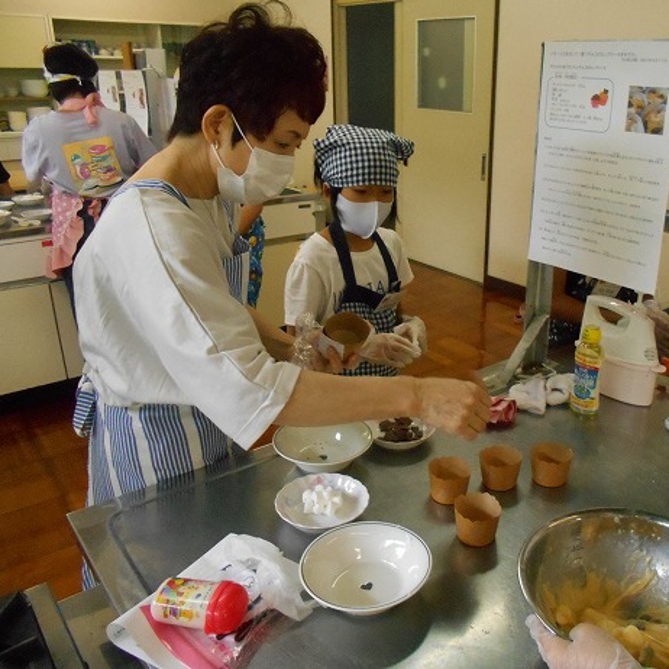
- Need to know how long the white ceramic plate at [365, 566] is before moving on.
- Approx. 16 cm
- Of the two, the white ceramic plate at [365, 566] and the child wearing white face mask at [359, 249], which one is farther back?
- The child wearing white face mask
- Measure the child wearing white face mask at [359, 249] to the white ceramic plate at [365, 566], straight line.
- Approx. 88 cm
